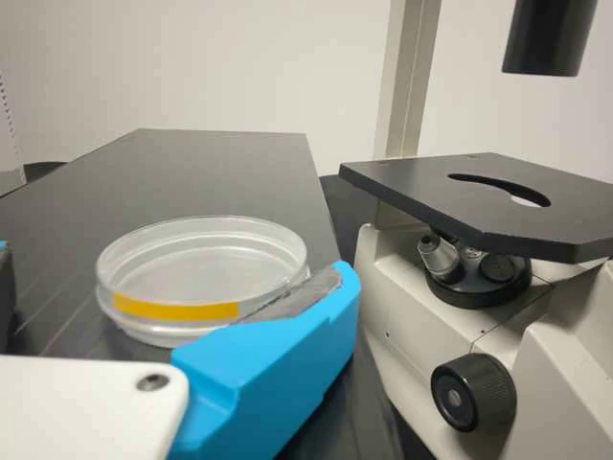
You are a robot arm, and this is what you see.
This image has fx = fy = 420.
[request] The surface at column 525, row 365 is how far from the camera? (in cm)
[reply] 24.3 centimetres.
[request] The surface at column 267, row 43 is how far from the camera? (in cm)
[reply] 95.6 centimetres.
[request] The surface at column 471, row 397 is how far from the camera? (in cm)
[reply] 24.2 centimetres.
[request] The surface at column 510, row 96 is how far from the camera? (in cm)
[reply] 100.9 centimetres.
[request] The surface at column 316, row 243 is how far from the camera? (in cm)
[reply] 27.0 centimetres.
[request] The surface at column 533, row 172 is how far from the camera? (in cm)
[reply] 35.2 centimetres.
